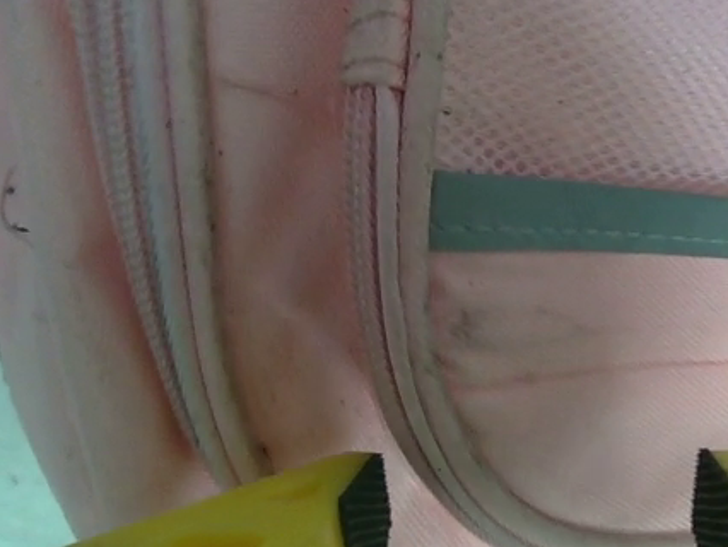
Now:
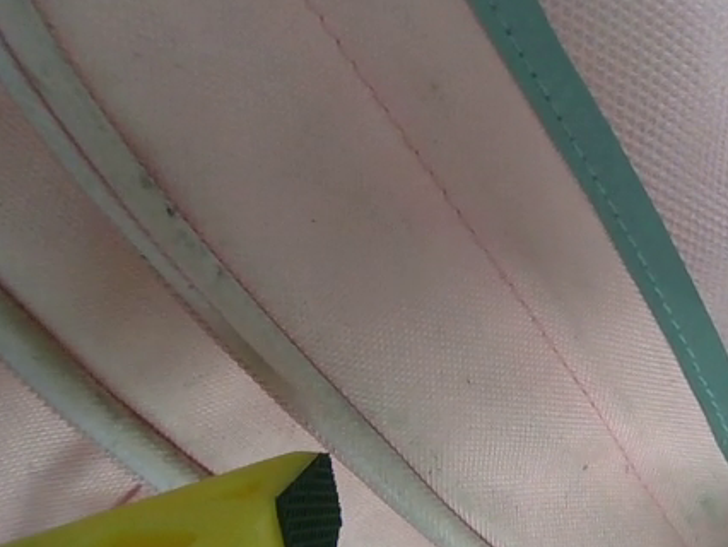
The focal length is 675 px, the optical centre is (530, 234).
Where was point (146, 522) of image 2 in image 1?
on the gripper
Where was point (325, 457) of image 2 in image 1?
on the gripper
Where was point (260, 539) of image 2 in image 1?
on the gripper
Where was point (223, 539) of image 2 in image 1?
on the gripper
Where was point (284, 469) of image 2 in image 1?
on the gripper
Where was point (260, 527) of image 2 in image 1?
on the gripper
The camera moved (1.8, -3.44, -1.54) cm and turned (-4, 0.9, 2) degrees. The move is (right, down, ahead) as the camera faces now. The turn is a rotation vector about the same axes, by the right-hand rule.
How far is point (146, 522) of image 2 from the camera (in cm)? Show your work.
In image 1: it moves with the camera, so can't triangulate
Estimated depth ≈ 7.2 cm
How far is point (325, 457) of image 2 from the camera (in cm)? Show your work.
In image 1: it moves with the camera, so can't triangulate
Estimated depth ≈ 9.0 cm
